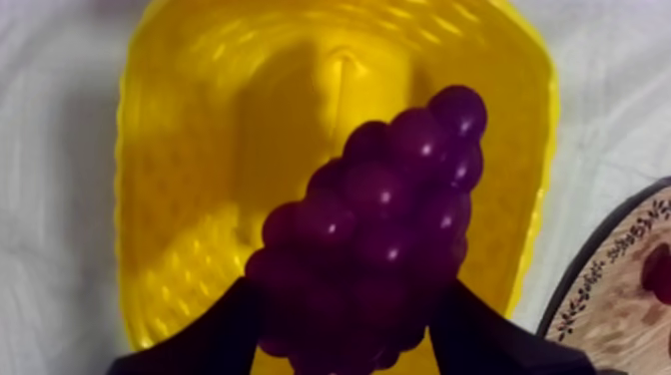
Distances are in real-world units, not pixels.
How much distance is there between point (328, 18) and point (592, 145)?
232 mm

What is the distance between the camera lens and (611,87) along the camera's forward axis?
25.6 cm

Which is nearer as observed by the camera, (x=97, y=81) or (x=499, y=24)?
(x=499, y=24)

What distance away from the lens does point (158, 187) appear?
170mm

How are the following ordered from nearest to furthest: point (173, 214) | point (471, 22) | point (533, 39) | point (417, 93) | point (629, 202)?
1. point (533, 39)
2. point (471, 22)
3. point (173, 214)
4. point (417, 93)
5. point (629, 202)

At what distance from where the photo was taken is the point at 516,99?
16.9 cm

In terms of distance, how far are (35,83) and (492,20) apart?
1.076 ft

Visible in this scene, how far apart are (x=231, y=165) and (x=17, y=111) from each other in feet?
0.681

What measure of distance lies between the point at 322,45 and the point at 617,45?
0.836 feet

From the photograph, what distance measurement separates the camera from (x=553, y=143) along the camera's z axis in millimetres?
154

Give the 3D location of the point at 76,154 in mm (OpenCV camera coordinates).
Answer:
(-201, -29, 251)

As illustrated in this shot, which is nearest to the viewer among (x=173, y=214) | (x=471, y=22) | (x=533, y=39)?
(x=533, y=39)

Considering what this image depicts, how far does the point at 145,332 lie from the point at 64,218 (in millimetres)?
172

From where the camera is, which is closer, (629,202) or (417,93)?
(417,93)

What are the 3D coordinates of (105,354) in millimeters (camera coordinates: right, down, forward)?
(-212, 151, 288)

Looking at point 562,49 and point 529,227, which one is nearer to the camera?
point 529,227

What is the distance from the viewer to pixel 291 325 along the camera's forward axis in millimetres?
114

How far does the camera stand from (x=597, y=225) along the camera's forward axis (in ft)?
0.915

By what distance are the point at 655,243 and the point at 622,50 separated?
0.189 metres

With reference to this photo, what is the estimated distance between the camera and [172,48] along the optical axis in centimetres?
15.2

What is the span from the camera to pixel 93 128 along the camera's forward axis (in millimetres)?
248

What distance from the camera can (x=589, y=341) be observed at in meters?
0.301

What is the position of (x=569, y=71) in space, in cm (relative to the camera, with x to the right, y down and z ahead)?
(18.6, -9.5, 25.4)
